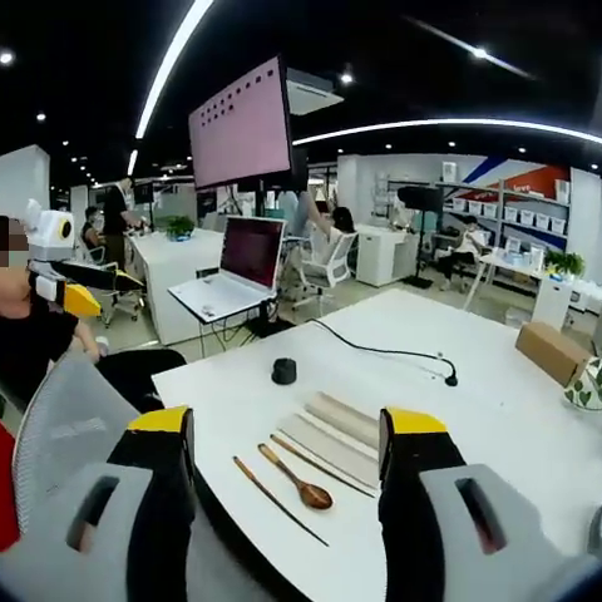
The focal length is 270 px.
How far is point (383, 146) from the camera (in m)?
5.25
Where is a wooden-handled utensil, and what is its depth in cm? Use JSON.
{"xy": [237, 460], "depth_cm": 40.2}
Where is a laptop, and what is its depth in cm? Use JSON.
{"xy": [243, 282], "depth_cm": 97.1}
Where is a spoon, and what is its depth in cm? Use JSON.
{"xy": [315, 496], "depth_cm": 32.2}
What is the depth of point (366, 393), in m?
0.58
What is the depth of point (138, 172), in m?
4.96
